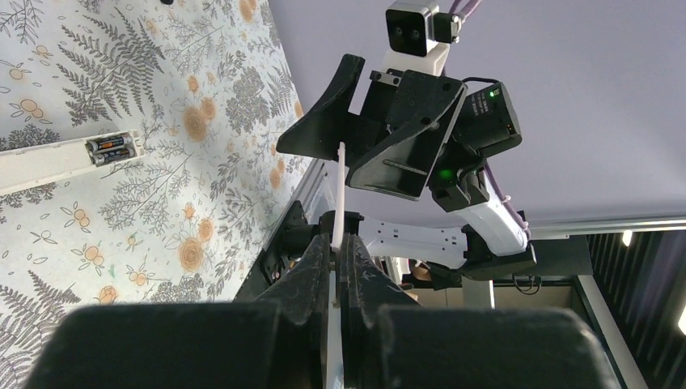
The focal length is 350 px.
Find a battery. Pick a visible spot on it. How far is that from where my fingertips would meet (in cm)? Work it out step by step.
Where the fingertips would meet: pixel (339, 242), depth ≈ 14.9 cm
Battery: pixel (112, 142), depth ≈ 32.3 cm
Forward = object depth - fingertip depth = 32.3 - 14.9 = 17.4 cm
Right of the fingertips ≈ -21.5 cm
Down from the fingertips ≈ -7.1 cm
Straight-line distance = sqrt(forward^2 + right^2 + down^2) = sqrt(17.4^2 + (-21.5)^2 + (-7.1)^2) = 28.6 cm
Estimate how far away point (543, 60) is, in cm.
69.2
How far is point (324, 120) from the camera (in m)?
0.313
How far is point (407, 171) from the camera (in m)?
0.288
